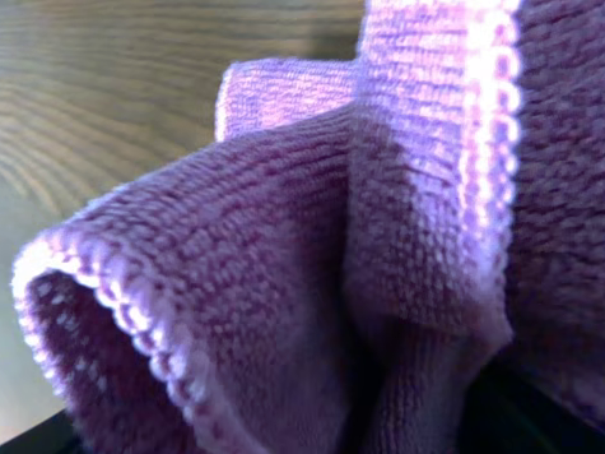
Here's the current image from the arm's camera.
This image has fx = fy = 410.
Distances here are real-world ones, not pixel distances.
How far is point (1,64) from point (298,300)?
16.1 in
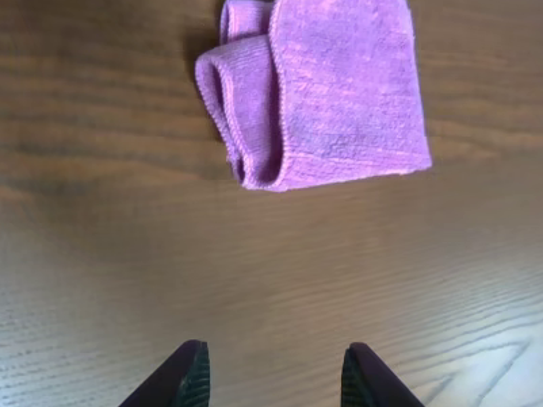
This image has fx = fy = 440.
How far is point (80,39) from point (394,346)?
11.5 in
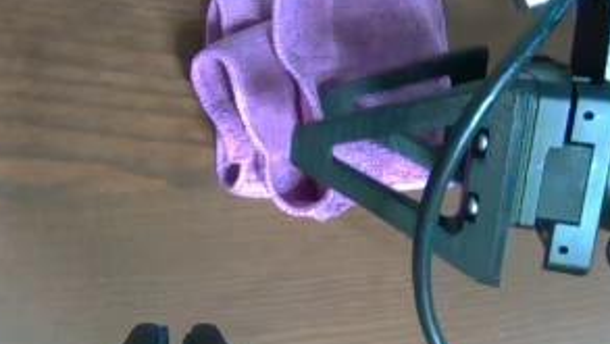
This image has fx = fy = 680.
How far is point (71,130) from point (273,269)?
5.0 in
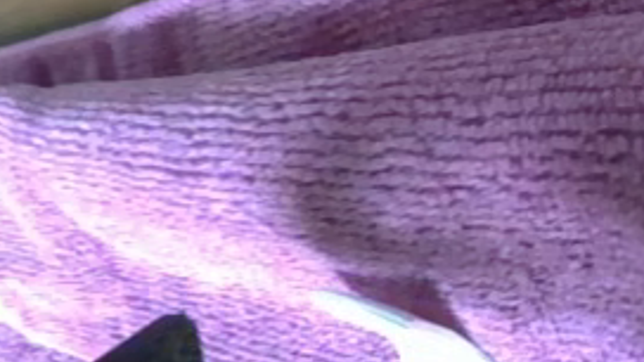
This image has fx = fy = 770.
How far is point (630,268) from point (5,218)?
6.5 in
